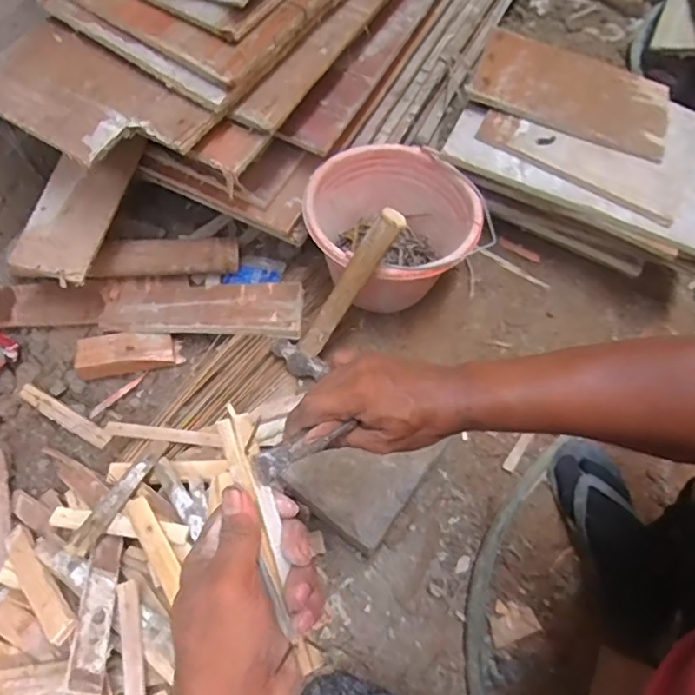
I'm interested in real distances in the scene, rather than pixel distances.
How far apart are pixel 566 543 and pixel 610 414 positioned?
0.491 metres

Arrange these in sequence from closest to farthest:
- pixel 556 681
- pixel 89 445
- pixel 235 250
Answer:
pixel 556 681, pixel 89 445, pixel 235 250

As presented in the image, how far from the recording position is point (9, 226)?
0.929 m

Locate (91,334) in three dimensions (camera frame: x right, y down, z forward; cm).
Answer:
(-40.2, -2.1, 89.0)

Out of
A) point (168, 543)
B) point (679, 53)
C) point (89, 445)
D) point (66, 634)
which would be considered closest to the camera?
point (66, 634)

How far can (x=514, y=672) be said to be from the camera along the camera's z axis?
2.315 feet

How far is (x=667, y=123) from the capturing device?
2.989 feet

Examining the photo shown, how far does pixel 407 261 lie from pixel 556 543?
0.484m

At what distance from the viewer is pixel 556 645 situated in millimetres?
715

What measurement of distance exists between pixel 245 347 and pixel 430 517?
1.209 feet

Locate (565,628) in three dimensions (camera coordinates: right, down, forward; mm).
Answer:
(278, 357, 720)

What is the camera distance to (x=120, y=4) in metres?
0.742

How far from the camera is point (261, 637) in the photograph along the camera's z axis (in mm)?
293

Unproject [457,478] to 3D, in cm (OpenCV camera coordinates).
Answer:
(16.0, 19.0, 82.5)

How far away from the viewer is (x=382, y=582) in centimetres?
73.4

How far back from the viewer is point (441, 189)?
88.5 cm

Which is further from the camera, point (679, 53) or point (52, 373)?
point (679, 53)

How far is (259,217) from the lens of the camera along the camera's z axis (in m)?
0.855

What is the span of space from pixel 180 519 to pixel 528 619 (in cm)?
46.3

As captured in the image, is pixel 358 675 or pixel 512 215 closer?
pixel 358 675

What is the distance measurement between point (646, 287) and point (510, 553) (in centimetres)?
54.8

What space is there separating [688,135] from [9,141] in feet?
3.523

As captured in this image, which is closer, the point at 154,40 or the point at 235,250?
the point at 154,40
